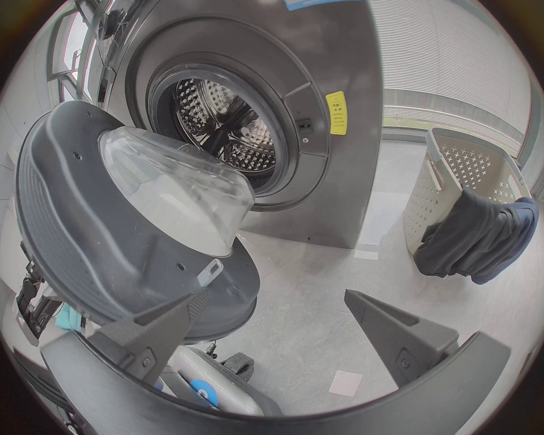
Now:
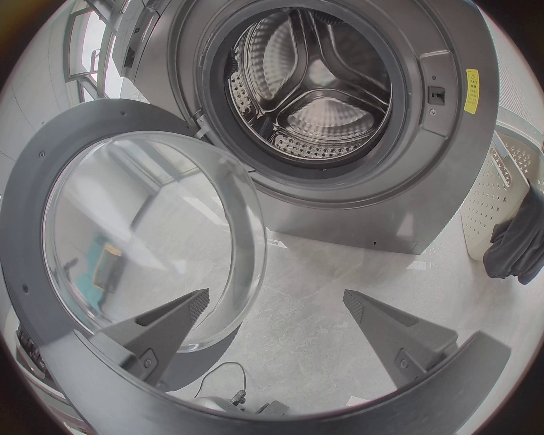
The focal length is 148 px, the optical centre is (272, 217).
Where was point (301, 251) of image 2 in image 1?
[254, 244]
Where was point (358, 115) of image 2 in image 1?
hidden
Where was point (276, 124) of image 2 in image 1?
[231, 134]
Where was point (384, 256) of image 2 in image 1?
[322, 249]
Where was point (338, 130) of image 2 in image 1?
hidden
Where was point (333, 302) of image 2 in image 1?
[277, 287]
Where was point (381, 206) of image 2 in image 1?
[297, 209]
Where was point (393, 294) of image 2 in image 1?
[328, 282]
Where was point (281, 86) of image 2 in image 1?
[232, 103]
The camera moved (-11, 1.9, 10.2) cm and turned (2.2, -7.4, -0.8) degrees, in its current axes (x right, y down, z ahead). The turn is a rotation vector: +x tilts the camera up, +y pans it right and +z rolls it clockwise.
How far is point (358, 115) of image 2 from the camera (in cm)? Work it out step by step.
Same point in image 1: hidden, so can't triangulate
Depth by eye ≈ 35.4 cm
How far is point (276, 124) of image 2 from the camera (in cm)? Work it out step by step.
Same point in image 1: (231, 134)
Lens distortion: too large to triangulate
Depth by eye ≈ 50.5 cm
